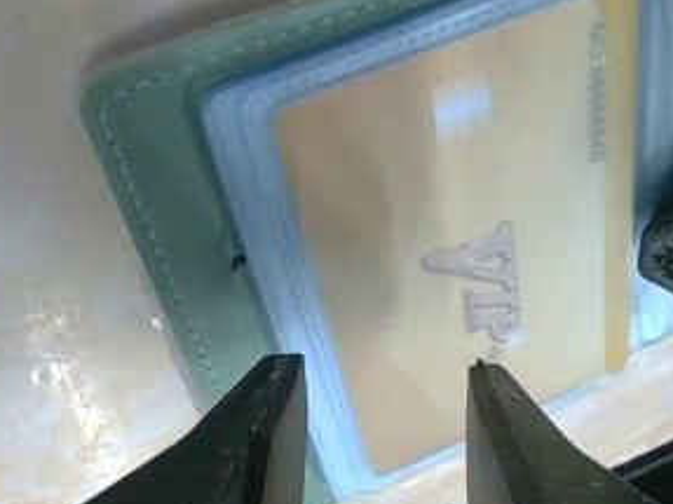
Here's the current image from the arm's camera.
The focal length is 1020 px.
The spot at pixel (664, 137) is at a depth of 0.16 m.
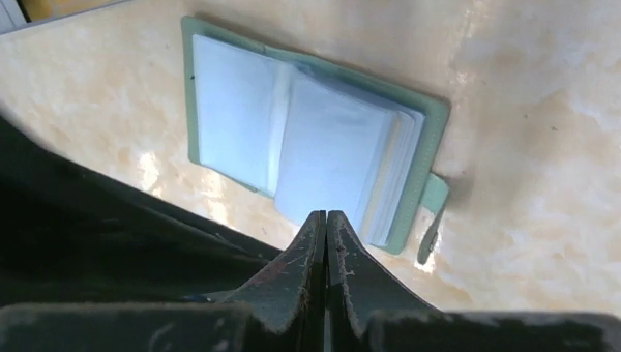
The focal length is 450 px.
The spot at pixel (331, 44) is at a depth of 0.22 m.
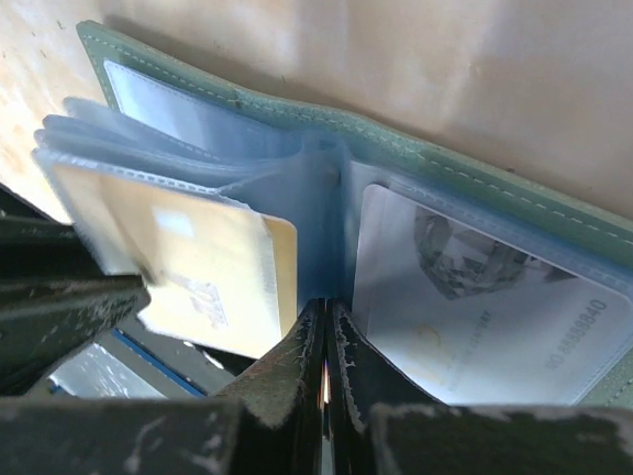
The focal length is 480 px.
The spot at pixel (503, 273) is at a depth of 0.09 m.
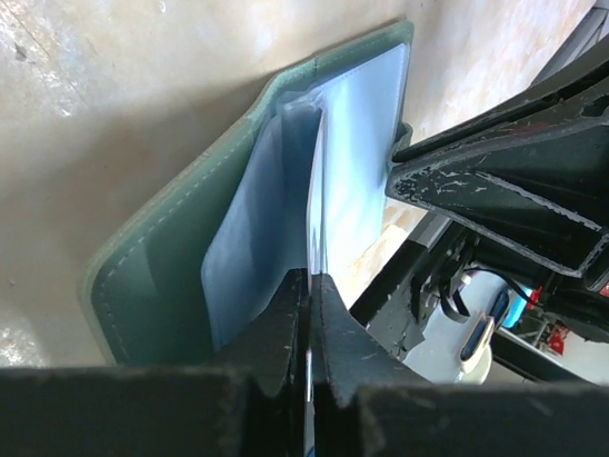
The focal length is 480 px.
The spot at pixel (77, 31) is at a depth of 0.09 m.
